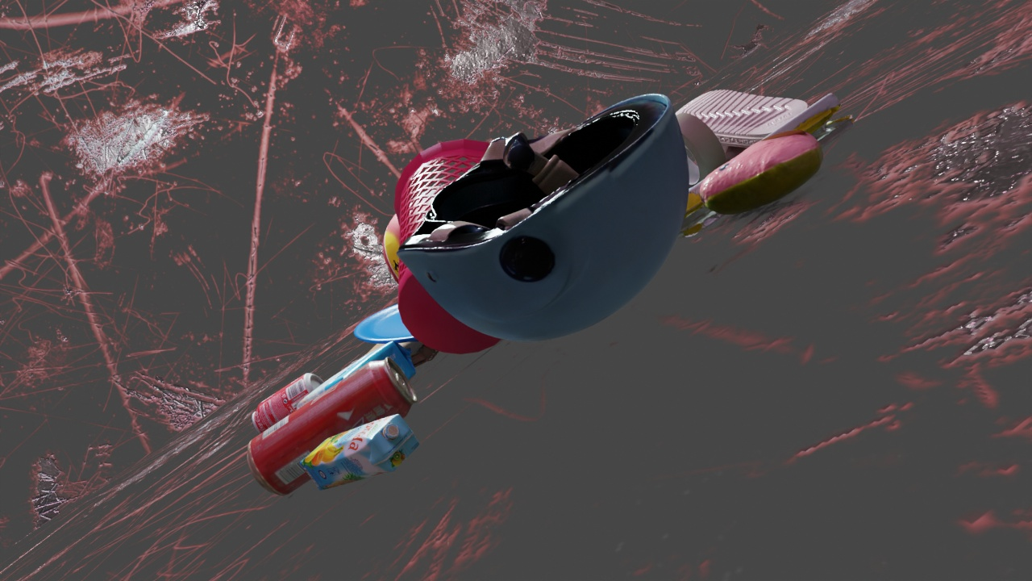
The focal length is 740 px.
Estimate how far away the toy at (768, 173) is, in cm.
64.8
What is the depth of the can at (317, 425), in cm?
74.6
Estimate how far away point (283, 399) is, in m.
1.058
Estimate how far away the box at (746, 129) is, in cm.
73.9
